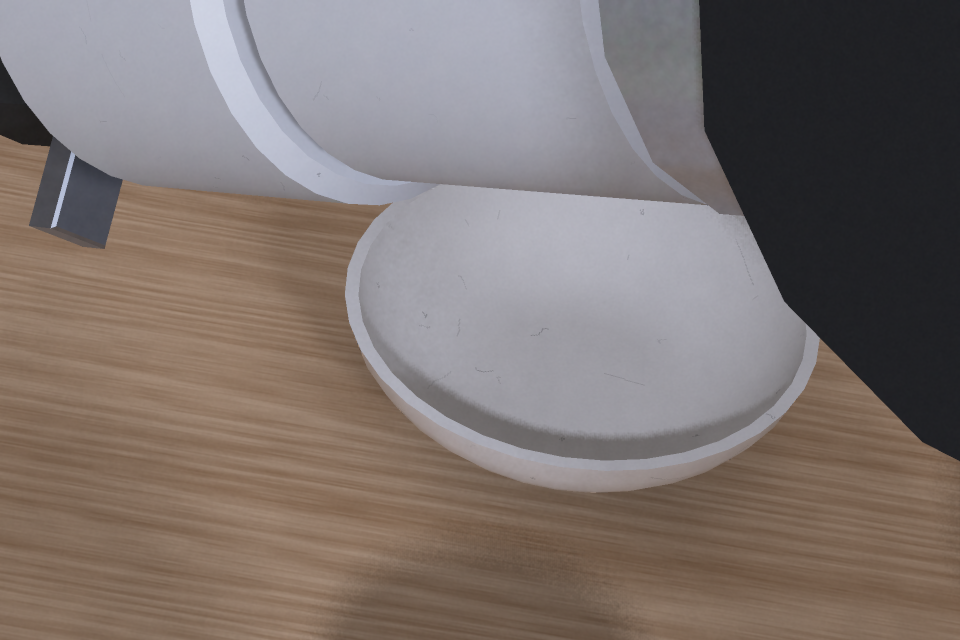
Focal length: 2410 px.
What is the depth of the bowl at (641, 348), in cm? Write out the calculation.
Real span ≈ 10.2 cm
Edge pixels: (350, 325), (815, 362)
Apparent span = sqrt((815 - 350)^2 + (362 - 325)^2) = 466 px
Depth = focal length * real span / apparent span = 2410 * 10.2 / 466 = 52.8 cm
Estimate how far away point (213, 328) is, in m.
0.560
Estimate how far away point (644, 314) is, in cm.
57.0
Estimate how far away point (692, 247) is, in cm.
57.1
